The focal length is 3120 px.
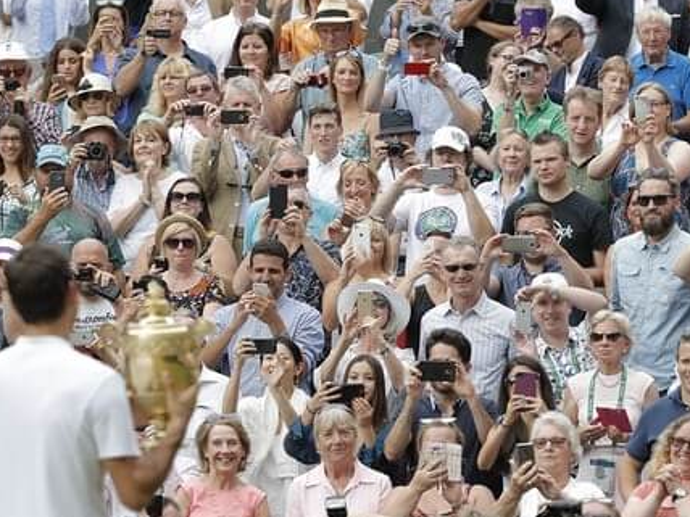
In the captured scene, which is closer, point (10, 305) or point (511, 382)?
point (10, 305)

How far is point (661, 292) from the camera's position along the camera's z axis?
48.6 feet

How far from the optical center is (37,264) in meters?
8.17

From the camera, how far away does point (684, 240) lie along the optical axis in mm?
14940

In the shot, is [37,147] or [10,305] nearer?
[10,305]

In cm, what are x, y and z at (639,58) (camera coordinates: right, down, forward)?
(164, -111, 1732)

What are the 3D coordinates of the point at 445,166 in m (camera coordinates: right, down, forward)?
(0.51, -0.46, 15.74)

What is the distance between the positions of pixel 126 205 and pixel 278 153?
0.99 meters

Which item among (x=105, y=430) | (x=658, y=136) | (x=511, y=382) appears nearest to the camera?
(x=105, y=430)

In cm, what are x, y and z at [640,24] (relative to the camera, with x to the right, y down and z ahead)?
(163, -129, 1715)

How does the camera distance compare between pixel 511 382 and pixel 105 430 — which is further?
pixel 511 382

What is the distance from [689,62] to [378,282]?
2947mm

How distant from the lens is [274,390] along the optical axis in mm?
14227

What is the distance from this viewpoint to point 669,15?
1752 centimetres

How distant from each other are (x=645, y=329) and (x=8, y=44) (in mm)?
5714

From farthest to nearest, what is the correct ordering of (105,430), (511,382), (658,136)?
(658,136) > (511,382) > (105,430)

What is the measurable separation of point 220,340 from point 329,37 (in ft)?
10.8

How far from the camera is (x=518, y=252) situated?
14.8 meters

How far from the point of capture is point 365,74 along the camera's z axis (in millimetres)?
17366

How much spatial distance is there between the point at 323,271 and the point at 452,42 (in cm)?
323

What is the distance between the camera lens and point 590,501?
1200 centimetres

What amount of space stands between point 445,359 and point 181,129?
4042 millimetres

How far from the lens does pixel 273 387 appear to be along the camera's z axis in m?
14.2
